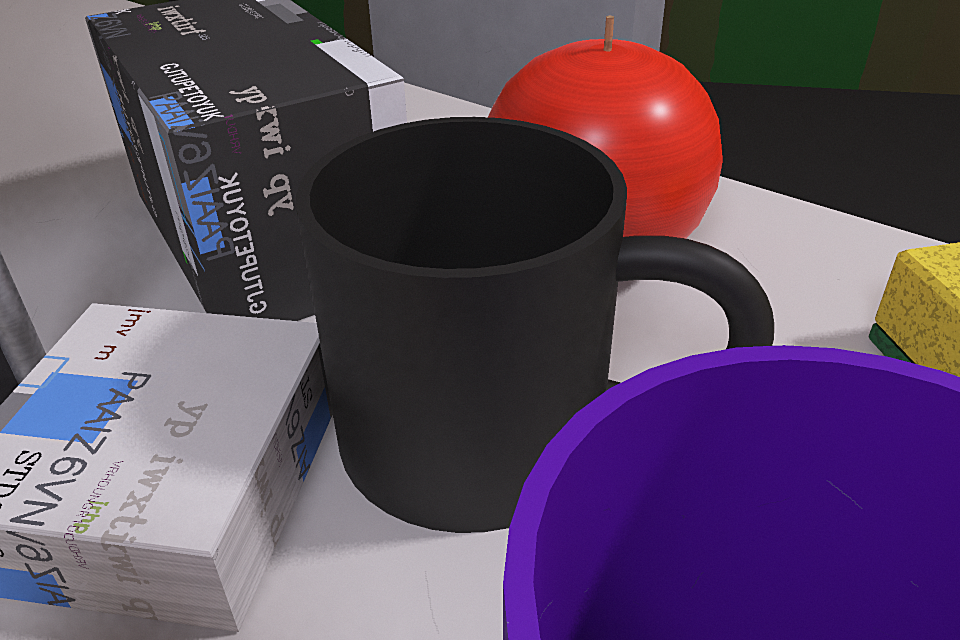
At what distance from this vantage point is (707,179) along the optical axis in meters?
0.255

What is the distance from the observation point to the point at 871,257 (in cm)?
29.5

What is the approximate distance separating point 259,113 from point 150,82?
42 mm

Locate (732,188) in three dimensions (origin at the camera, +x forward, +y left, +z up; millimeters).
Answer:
(337, -104, 54)

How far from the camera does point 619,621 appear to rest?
0.447 feet

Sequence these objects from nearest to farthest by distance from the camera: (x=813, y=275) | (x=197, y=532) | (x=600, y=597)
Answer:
(x=600, y=597) → (x=197, y=532) → (x=813, y=275)

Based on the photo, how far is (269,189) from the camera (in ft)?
0.786

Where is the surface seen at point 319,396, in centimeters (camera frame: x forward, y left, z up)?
(22.1, 4.3, -2.1)

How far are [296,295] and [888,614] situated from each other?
0.192 metres

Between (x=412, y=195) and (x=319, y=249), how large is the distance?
0.058 meters

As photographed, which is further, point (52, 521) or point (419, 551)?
point (419, 551)

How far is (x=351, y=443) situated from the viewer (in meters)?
0.202

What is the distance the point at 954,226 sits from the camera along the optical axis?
2102 mm

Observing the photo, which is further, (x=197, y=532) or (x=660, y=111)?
(x=660, y=111)

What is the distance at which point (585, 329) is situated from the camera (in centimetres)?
17.7

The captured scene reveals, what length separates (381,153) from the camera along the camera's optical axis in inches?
8.19

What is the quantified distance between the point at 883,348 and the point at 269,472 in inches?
7.27
